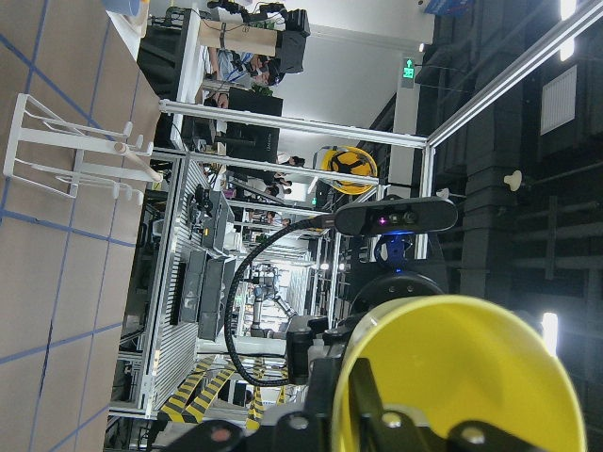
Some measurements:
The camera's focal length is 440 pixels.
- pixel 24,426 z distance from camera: 82.4 cm
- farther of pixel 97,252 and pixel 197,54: pixel 197,54
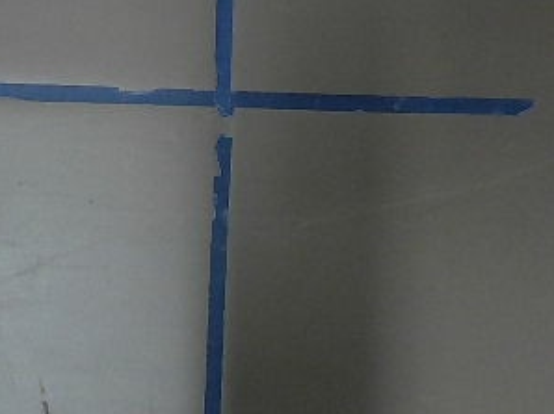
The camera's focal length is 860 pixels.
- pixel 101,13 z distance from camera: 49.9 cm
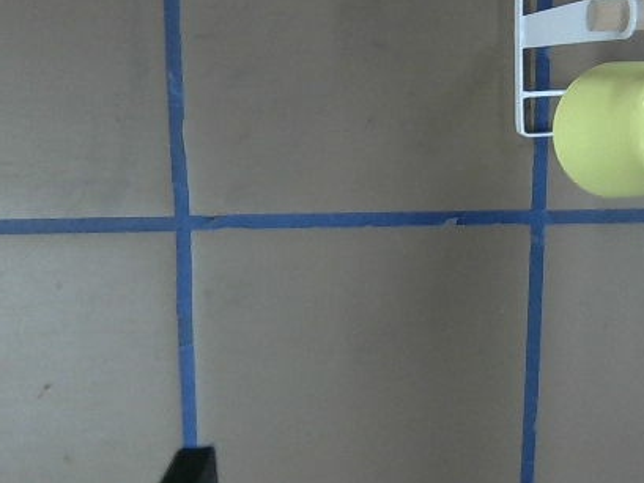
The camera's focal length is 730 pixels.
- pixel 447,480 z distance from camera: 52.6 cm
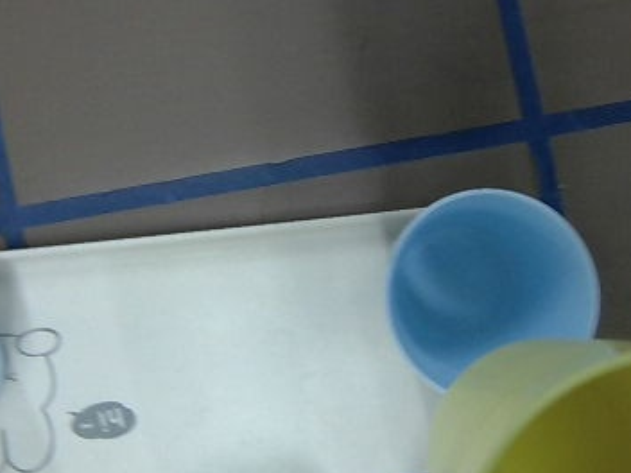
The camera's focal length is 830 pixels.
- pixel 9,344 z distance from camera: 36.2 cm
